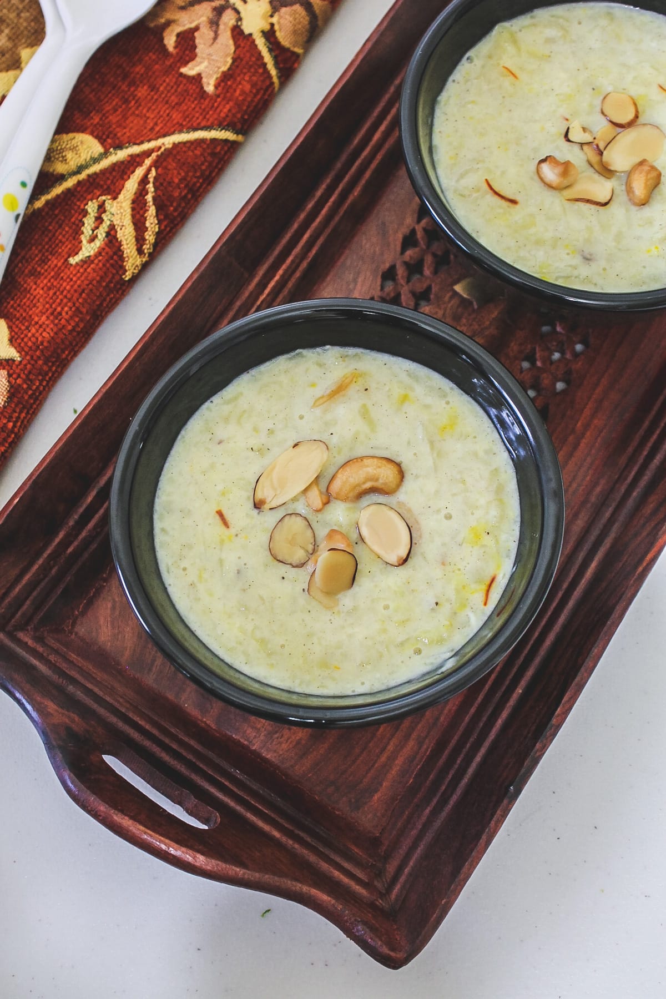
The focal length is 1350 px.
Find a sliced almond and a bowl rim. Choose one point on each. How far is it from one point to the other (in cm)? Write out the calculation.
Sliced almond: at (289, 474), depth ≈ 35.4 cm
Bowl rim: at (333, 709), depth ≈ 33.8 cm
Gap in the image plane ≈ 6.1 cm
Depth gap = 35.4 - 33.8 = 1.6 cm
Distance = sqrt(gap in the image plane^2 + depth gap^2) = sqrt(6.1^2 + 1.6^2) = 6.3 cm
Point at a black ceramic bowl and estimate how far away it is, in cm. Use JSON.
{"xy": [362, 334], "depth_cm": 36.6}
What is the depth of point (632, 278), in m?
0.386
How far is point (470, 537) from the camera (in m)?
0.354
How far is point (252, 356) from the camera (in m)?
0.366
